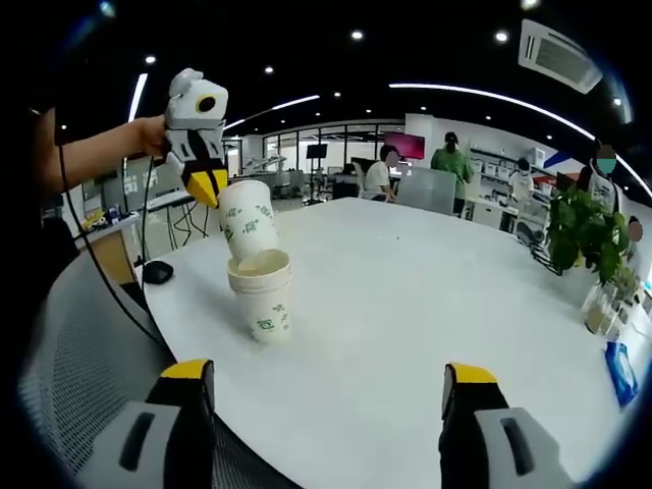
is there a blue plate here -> no
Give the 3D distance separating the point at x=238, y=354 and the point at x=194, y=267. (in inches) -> roughly 11.9 inches
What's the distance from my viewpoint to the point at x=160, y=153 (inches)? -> roughly 8.3 inches
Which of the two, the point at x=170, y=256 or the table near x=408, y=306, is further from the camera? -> the point at x=170, y=256
